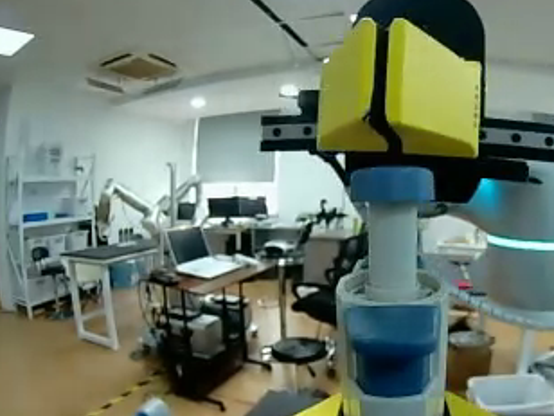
Of the spot at pixel (200, 321) and the spot at pixel (265, 69), the camera is closer to the spot at pixel (200, 321).
Between the spot at pixel (99, 276) and the spot at pixel (452, 357), the one more in the foreground is the spot at pixel (452, 357).
Along the camera's viewing axis, the spot at pixel (125, 299) is 4.25 metres out.
Taking depth into account, the spot at pixel (200, 321) and the spot at pixel (94, 98) are 3.68 metres apart.
Of the spot at pixel (238, 179) and the spot at pixel (94, 98), the one nearer the lens is the spot at pixel (94, 98).
